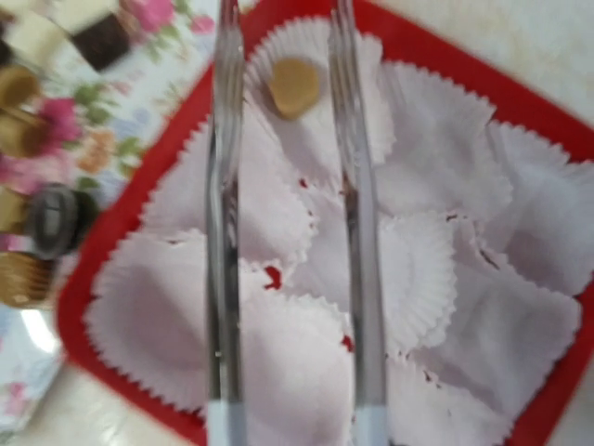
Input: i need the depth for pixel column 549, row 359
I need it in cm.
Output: Around 17.5 centimetres
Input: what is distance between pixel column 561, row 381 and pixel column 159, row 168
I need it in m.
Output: Around 0.181 metres
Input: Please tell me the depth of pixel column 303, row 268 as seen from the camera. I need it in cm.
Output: Around 20.5 centimetres
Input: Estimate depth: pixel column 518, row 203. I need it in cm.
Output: Around 20.5 centimetres
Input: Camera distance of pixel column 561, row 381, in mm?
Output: Around 162 millimetres
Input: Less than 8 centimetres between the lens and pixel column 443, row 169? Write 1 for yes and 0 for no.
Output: 0
